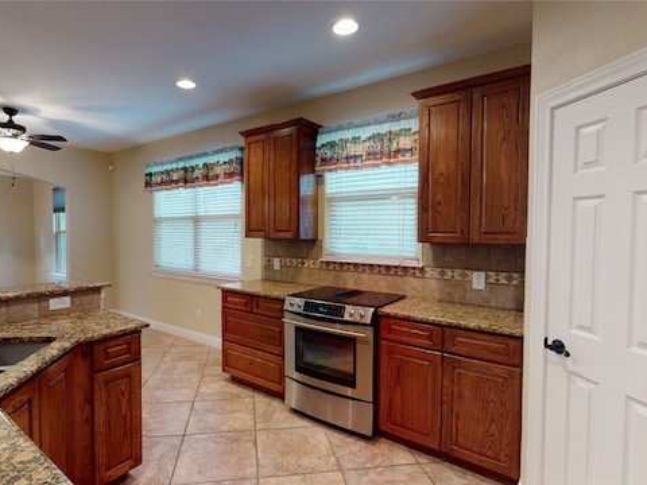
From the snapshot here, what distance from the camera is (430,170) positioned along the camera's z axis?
2714 mm

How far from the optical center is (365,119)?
10.8ft

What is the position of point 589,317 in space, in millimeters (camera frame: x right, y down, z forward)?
(1165, 330, 1788)

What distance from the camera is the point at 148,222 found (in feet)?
17.5

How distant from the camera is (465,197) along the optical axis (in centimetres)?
258

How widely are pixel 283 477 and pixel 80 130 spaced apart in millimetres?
4491

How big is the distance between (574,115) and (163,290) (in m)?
4.91

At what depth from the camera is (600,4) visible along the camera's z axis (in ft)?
5.67

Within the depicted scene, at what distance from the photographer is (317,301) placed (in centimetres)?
288

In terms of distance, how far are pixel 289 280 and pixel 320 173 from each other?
113 centimetres

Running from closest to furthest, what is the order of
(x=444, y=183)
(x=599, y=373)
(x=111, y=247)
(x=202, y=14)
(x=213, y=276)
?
(x=599, y=373), (x=202, y=14), (x=444, y=183), (x=213, y=276), (x=111, y=247)

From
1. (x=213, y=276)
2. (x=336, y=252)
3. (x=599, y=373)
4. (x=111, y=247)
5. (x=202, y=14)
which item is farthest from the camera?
(x=111, y=247)

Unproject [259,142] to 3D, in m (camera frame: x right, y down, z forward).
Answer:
(-0.62, -0.96, 3.61)

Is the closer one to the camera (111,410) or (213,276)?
(111,410)

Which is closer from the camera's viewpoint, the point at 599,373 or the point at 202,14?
the point at 599,373

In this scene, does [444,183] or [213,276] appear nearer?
[444,183]

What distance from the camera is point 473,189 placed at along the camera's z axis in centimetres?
255

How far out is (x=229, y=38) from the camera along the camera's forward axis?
2431 millimetres

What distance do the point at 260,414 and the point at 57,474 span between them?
7.74 ft

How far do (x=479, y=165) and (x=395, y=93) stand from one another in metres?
1.05

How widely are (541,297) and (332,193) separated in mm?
1979

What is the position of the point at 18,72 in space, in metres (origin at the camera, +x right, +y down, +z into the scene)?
(-2.40, -1.34, 2.81)

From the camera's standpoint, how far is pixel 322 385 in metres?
2.86
